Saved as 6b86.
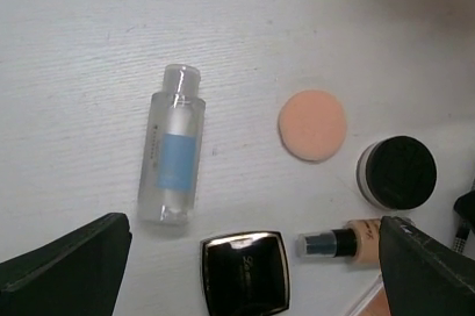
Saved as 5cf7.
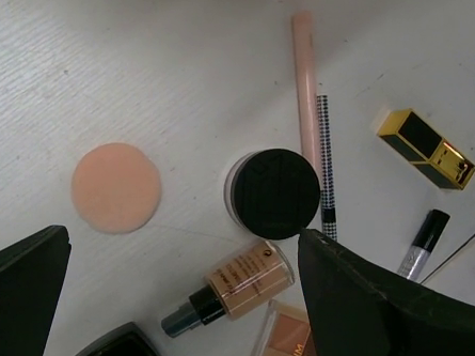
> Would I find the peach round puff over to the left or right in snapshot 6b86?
Right
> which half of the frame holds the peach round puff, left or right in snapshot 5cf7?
Left
